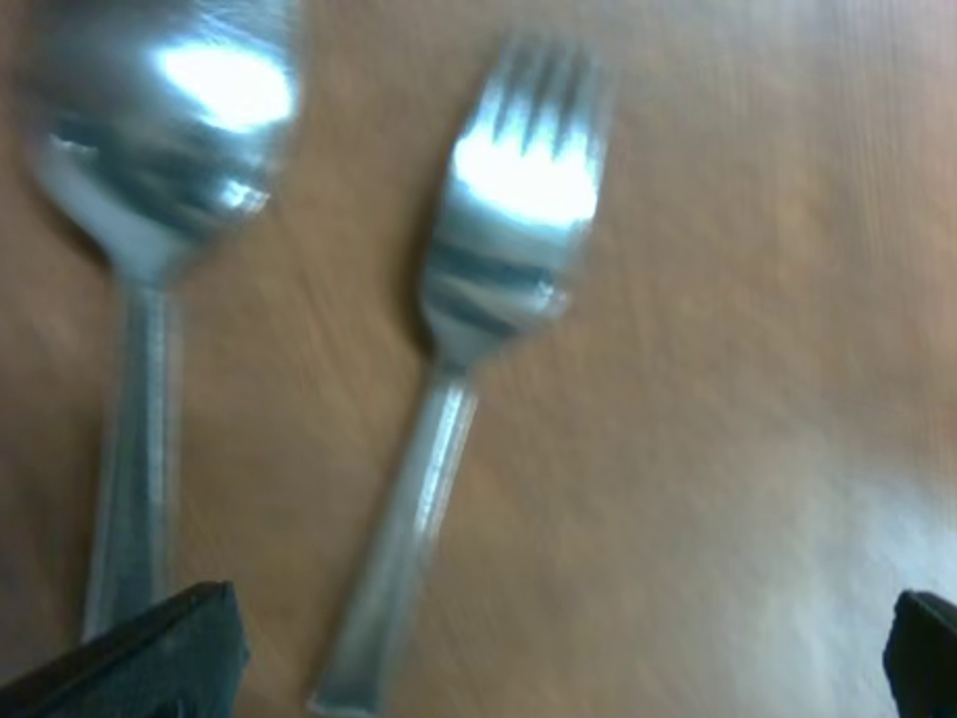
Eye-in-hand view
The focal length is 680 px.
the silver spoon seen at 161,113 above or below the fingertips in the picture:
above
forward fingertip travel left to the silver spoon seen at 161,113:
64 millimetres
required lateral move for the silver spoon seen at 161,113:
left
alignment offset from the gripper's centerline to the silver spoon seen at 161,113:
left by 76 millimetres / up by 63 millimetres
